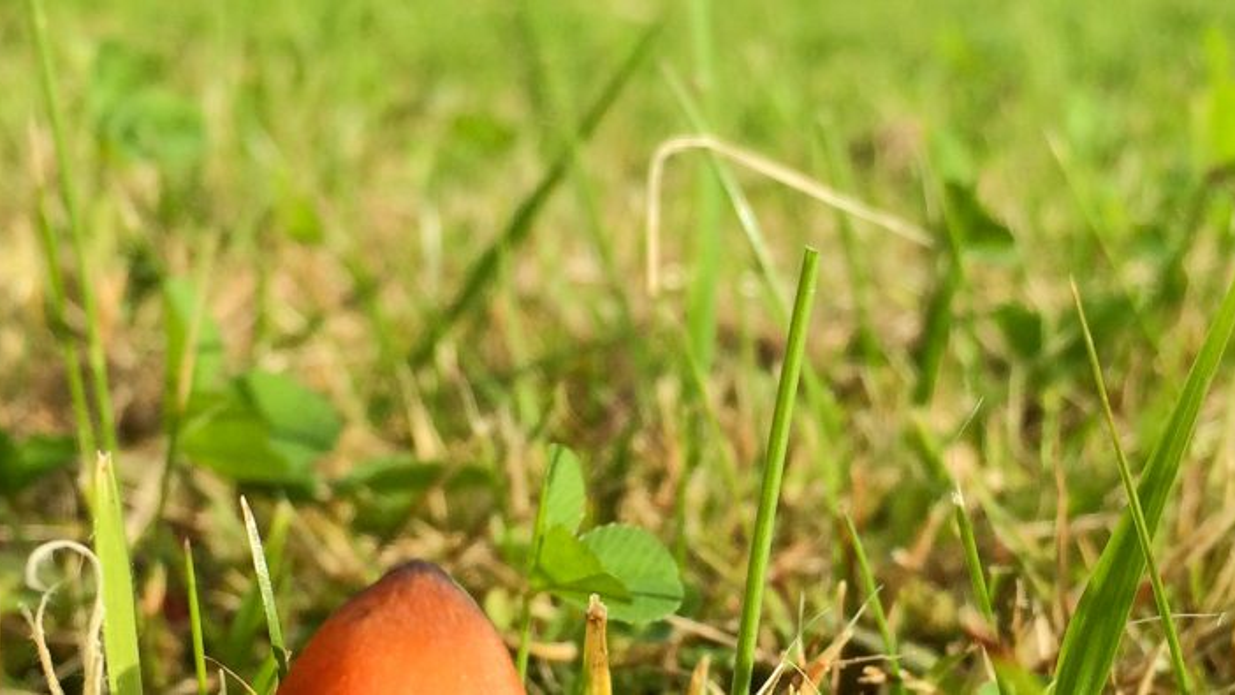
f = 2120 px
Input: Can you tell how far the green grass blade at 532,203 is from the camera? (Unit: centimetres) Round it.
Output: I'd say 31 cm.
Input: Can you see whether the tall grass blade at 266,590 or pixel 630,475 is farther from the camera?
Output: Pixel 630,475 is deeper.
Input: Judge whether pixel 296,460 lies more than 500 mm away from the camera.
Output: Nope
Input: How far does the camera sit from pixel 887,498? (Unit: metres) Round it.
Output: It's about 0.30 m away.
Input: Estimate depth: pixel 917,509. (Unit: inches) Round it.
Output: I'd estimate 12 in.
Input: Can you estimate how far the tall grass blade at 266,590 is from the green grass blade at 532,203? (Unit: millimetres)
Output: About 111 mm apart.
